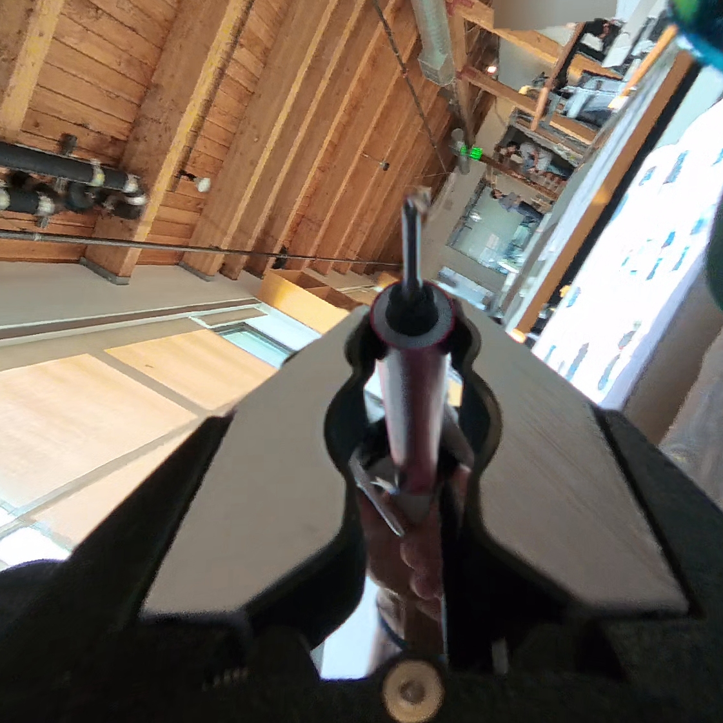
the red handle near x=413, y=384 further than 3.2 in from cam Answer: yes
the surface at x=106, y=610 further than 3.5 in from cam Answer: no
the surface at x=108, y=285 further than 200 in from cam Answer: no
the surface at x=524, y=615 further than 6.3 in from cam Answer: no
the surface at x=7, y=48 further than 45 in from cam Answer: yes
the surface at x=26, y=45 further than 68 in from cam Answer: yes
